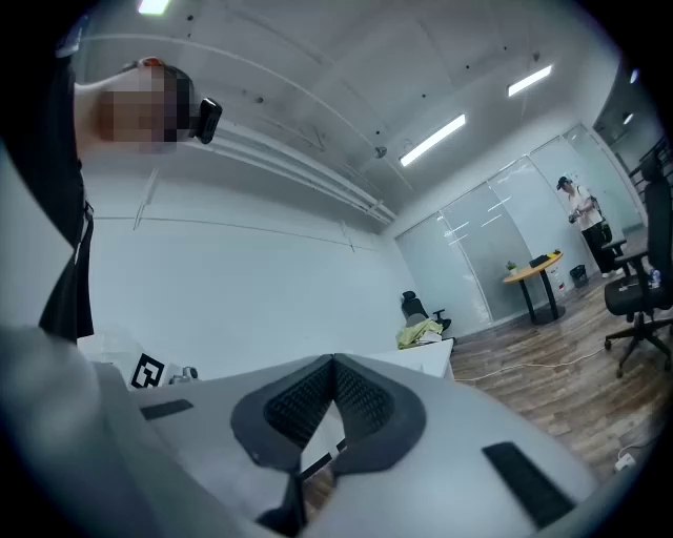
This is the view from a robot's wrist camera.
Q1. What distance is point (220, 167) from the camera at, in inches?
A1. 52.7 in from the camera.

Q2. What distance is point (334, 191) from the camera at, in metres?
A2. Around 1.925 m.

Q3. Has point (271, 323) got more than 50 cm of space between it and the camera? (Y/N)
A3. Y

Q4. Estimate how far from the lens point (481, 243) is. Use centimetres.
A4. About 200.9 cm from the camera.

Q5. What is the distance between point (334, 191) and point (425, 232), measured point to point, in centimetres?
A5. Close to 182.1 cm.

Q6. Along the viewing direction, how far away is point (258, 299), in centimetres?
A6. About 110.6 cm from the camera.

